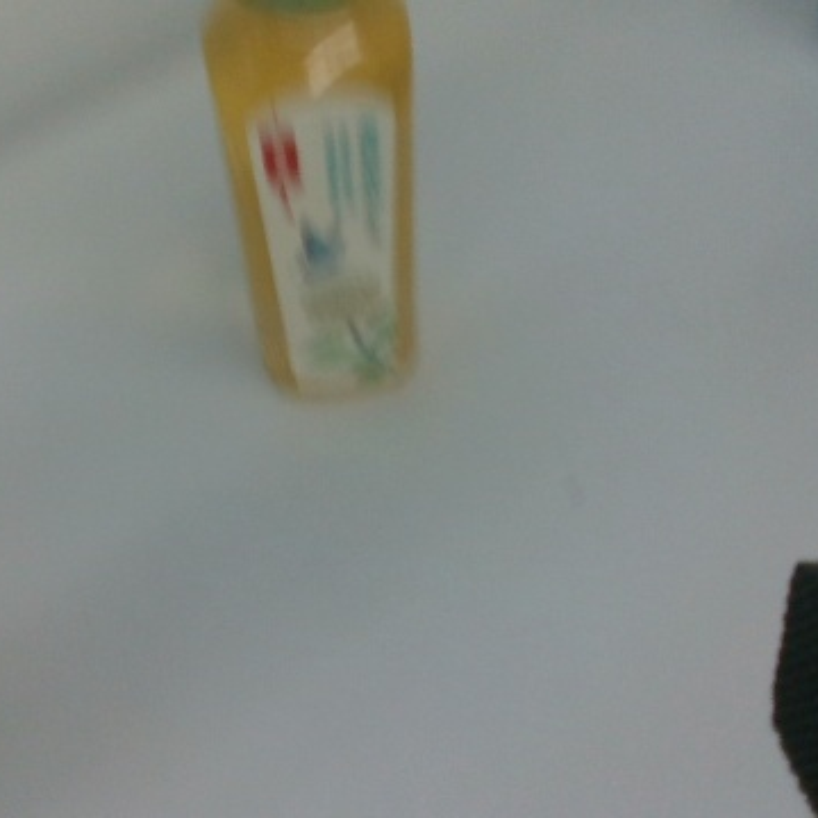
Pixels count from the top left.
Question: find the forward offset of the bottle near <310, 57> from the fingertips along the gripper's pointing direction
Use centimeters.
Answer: Still 20.2 cm.

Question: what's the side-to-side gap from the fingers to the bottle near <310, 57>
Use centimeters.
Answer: Something like 1.0 cm left.

